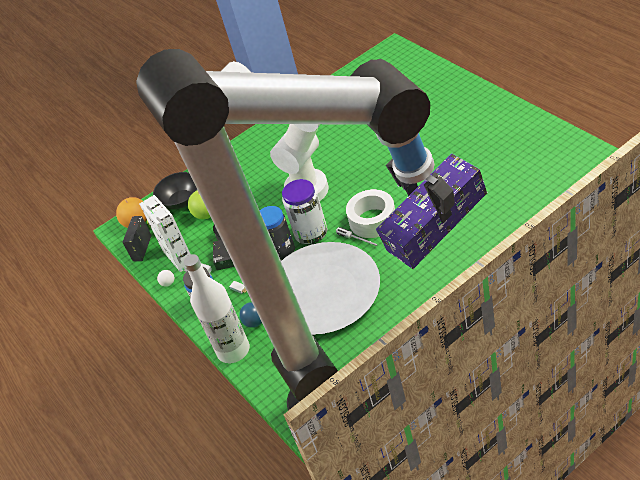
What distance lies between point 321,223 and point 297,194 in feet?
0.346

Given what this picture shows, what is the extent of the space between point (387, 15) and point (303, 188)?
101.34 inches

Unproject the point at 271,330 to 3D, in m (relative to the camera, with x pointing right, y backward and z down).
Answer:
(-0.086, -1.560, 0.160)

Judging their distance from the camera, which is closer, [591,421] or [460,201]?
[460,201]

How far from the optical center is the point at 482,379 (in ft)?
6.307

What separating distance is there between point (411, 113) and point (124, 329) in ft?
7.289

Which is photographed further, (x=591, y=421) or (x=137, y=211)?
(x=591, y=421)

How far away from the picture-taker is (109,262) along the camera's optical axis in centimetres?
358.6

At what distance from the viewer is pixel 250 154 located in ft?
7.854

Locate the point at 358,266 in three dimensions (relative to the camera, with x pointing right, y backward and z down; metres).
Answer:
(0.088, -2.025, 0.061)

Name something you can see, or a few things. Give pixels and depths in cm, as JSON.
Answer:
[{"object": "box", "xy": [422, 217], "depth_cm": 156.3}, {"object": "bottle", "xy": [216, 314], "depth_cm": 180.5}]

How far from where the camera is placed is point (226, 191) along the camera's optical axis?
4.267 feet

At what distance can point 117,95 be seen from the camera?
4.390 metres

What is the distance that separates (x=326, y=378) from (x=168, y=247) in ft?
1.985

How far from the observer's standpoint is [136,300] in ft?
11.189

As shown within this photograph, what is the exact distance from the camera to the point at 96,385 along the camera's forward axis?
316.6 cm

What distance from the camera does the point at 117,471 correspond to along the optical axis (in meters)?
2.903
